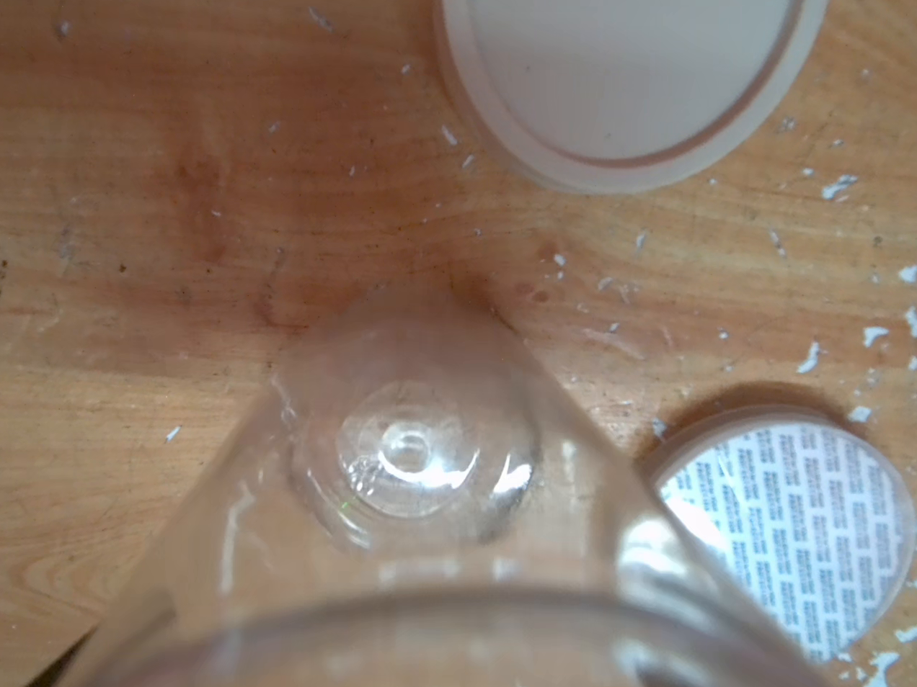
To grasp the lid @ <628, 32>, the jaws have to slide right.
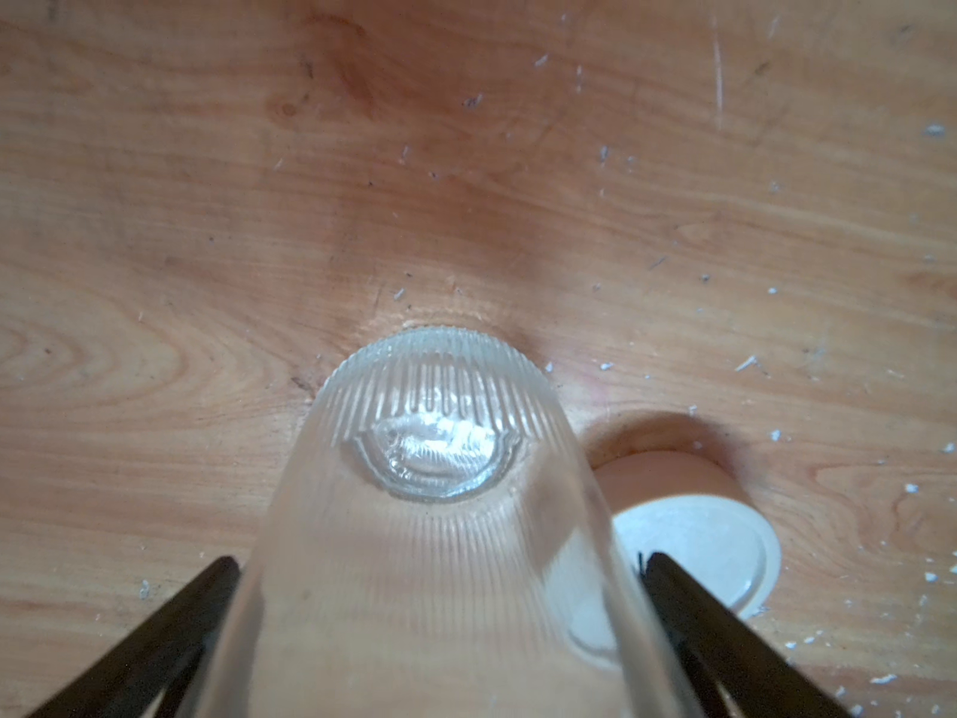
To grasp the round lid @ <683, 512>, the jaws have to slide right.
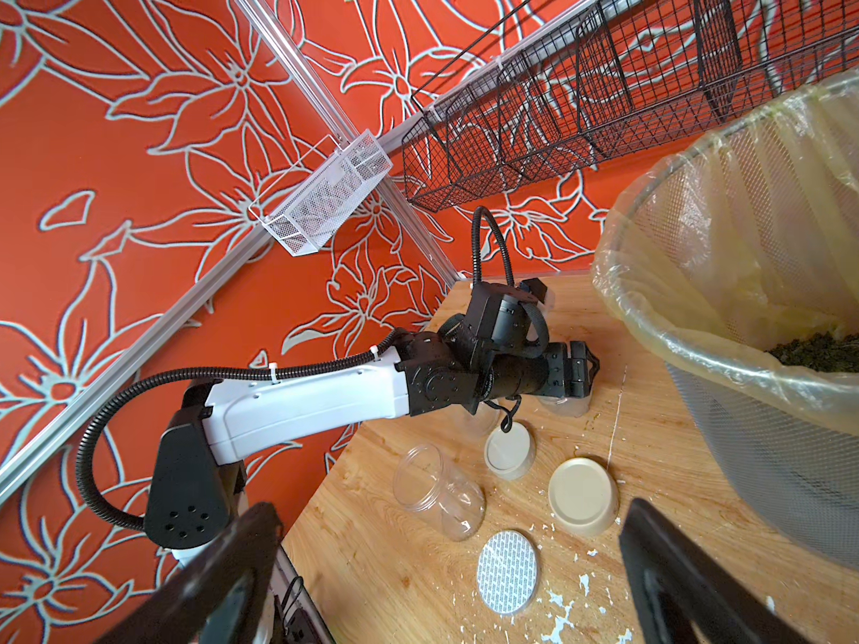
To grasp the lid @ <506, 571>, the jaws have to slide right.
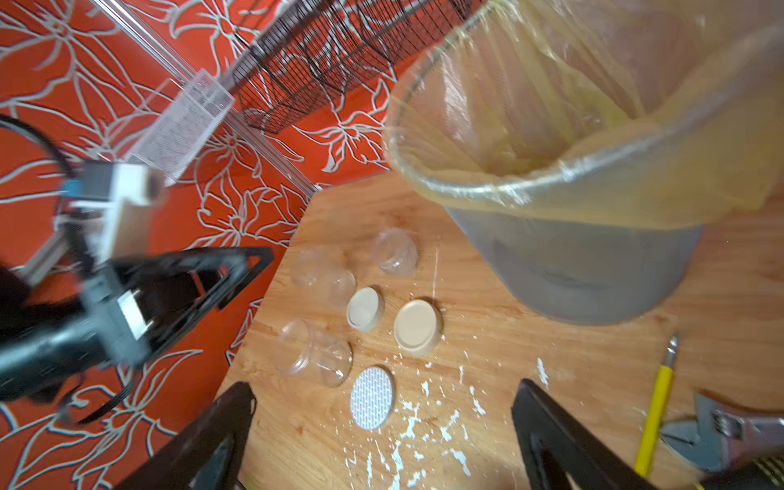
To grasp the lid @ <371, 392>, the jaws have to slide left.
